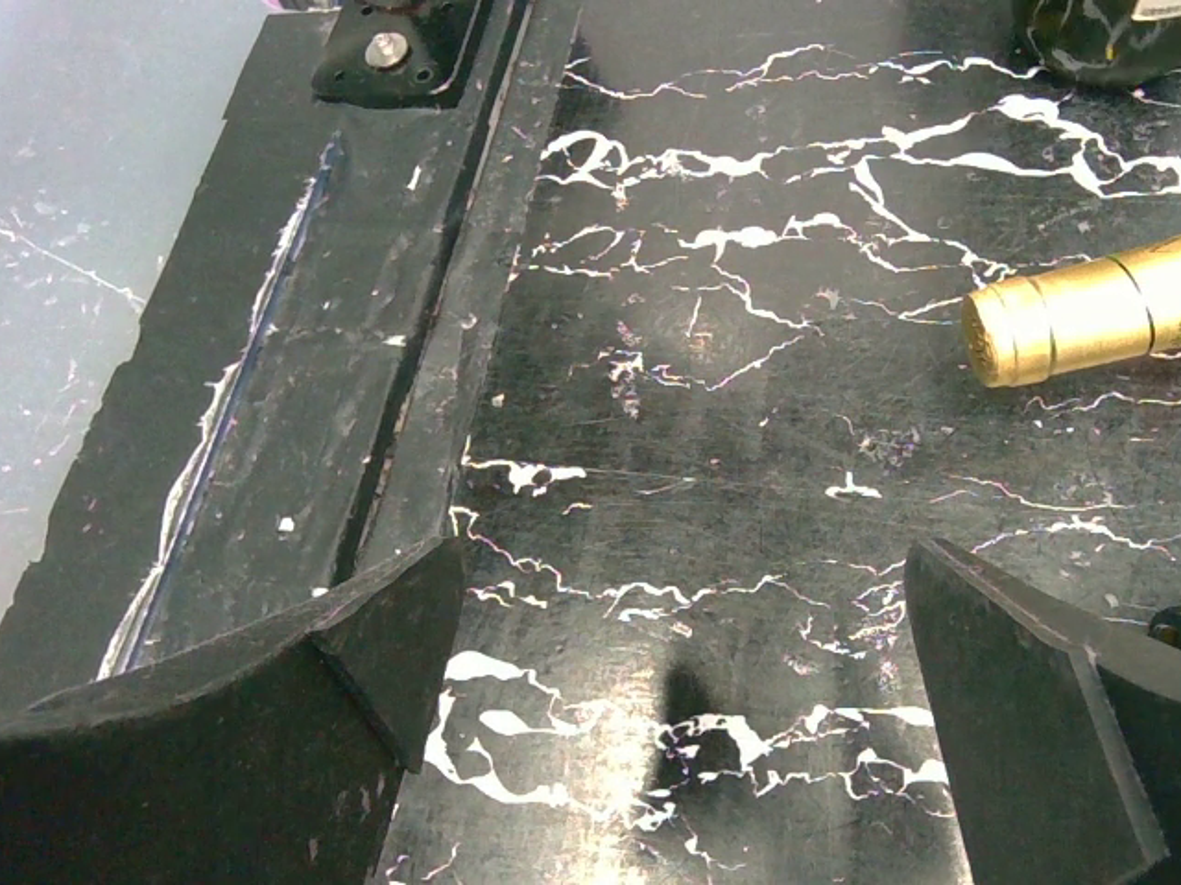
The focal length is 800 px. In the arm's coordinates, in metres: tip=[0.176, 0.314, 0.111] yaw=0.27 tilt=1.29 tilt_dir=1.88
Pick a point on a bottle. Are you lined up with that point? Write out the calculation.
Bottle: pixel (1108, 41)
Spot straight below the gripper: (730, 644)
Offset right in the image ~ 0.140 m
Offset up in the image ~ 0.195 m
Image right, in the arm's axes = (cos(yaw), sin(yaw)) = (cos(0.27), sin(0.27)) = (0.964, 0.267)
Image up, in the arm's axes = (-sin(yaw), cos(yaw)) = (-0.267, 0.964)
Move = offset right * image right + offset up * image up = 0.140 * (0.964, 0.267) + 0.195 * (-0.267, 0.964) = (0.083, 0.225) m
Goal = tip + move = (0.176, 0.314) + (0.083, 0.225) = (0.259, 0.539) m
Length of the move = sqrt(0.083**2 + 0.225**2) = 0.240 m
Lined up (within 0.02 m)? 0.240 >= 0.02, so no
